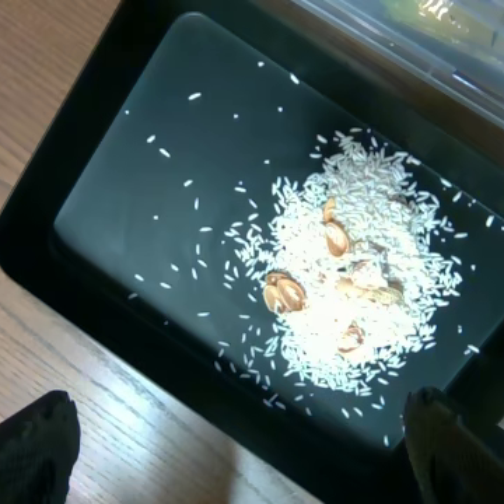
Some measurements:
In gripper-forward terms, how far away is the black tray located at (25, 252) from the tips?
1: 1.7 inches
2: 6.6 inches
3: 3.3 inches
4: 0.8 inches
2
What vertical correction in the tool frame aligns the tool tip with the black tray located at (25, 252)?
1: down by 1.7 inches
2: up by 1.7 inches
1
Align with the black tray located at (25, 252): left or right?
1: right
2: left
2
